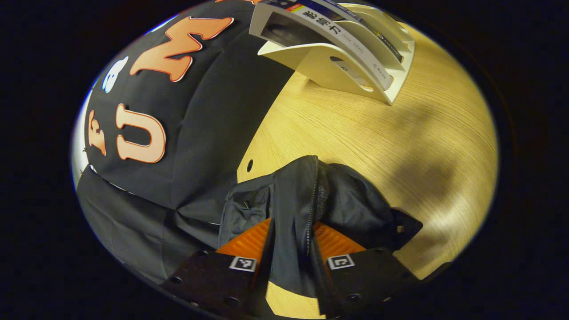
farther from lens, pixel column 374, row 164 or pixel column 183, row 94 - pixel column 183, row 94
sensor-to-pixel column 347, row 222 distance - 13 centimeters
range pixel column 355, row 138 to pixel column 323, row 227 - 17 centimeters
